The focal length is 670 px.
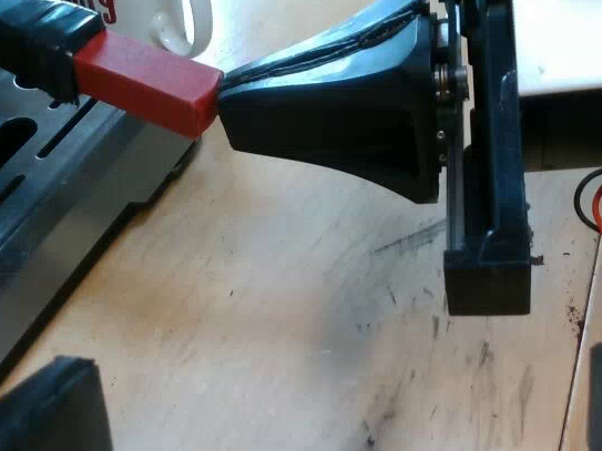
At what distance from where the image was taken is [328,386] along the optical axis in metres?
0.320

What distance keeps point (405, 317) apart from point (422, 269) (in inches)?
1.35

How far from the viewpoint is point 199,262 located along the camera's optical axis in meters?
0.368

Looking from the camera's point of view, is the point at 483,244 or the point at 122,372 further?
the point at 122,372

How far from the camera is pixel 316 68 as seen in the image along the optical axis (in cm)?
20.3

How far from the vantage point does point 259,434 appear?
30.4 centimetres

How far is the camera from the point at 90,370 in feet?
0.370

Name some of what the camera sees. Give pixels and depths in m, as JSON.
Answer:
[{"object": "white mug", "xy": [133, 1], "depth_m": 0.446}, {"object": "scuffed wooden table", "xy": [299, 334], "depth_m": 0.339}, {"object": "drip tray", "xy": [33, 178], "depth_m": 0.326}]

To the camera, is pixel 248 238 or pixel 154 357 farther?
pixel 248 238

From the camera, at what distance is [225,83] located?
0.219m

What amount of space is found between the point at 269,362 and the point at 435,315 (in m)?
0.090

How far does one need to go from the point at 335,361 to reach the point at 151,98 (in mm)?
163

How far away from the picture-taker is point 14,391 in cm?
10.2

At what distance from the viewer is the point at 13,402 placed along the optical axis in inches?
3.84

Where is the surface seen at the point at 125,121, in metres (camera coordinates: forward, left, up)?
(0.355, 0.090, 0.054)

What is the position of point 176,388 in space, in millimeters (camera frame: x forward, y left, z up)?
(318, 58, -77)

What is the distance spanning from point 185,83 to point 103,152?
132 millimetres

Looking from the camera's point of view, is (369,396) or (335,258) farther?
(335,258)
